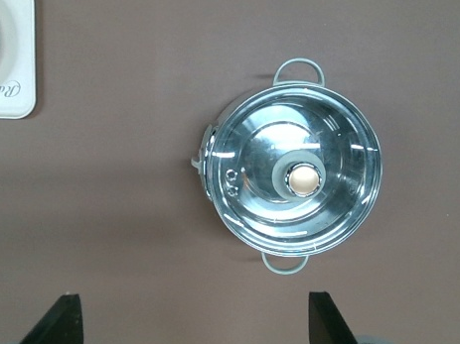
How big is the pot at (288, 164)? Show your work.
True size ~ 25.1 cm
Opposite edges: (236, 101), (349, 235)
Size in pixels = sqrt((349 - 236)**2 + (235 - 101)**2) = 175 px
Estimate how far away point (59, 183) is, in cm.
65.5
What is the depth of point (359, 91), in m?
0.648
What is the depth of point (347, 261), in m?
0.684
